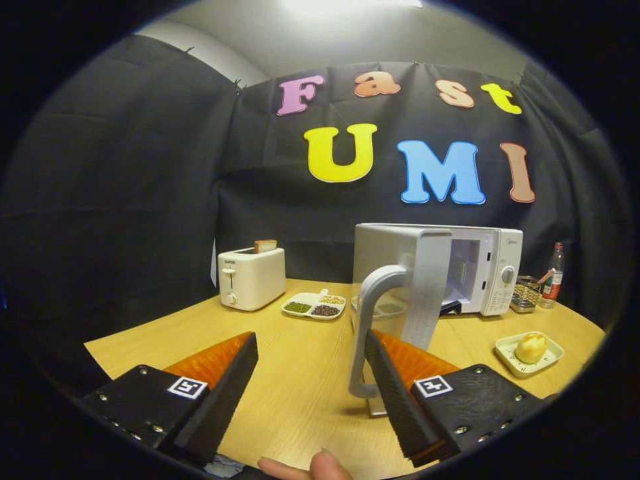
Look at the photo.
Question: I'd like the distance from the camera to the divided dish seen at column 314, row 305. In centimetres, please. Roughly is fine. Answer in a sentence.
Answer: The camera is 55 centimeters from the divided dish seen at column 314, row 305.

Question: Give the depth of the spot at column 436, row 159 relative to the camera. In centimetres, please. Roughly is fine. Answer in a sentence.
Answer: I'd estimate 71 centimeters.

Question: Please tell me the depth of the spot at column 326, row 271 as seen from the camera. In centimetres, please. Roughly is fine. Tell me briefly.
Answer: 86 centimeters, roughly.

